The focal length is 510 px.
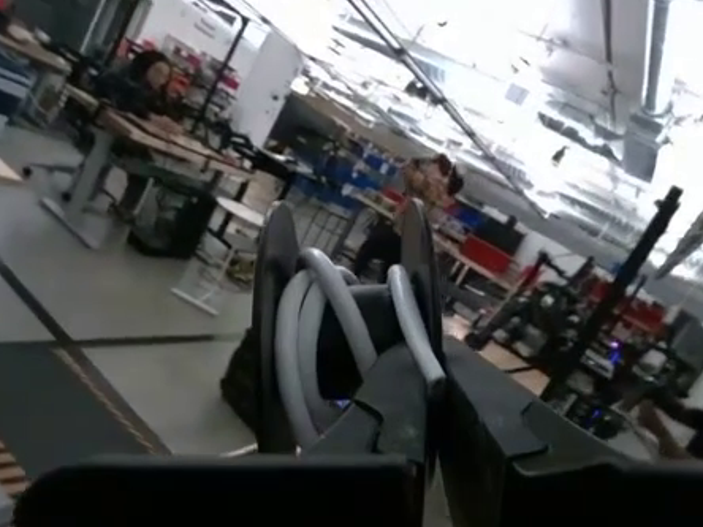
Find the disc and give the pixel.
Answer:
[273,285]

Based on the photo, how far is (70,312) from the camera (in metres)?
2.620

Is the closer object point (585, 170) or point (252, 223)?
point (252, 223)

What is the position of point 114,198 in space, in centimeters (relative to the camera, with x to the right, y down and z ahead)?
(-177.6, -48.7, 397.4)

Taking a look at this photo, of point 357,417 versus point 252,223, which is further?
point 252,223

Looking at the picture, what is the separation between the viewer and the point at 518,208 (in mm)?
5008

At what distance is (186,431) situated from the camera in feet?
7.165

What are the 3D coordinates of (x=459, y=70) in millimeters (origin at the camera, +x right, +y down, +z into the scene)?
(1052, -1864, 4919)

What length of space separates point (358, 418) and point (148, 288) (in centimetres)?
351.1

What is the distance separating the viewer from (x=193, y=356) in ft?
9.242

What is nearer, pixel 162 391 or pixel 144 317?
pixel 162 391

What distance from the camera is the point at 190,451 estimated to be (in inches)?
81.62

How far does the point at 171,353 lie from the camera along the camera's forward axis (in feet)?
8.989

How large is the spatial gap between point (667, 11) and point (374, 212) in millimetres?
2901

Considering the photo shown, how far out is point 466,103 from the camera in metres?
4.942

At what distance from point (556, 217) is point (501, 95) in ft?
4.248

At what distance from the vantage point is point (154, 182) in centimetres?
385.1

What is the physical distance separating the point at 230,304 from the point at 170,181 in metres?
1.012
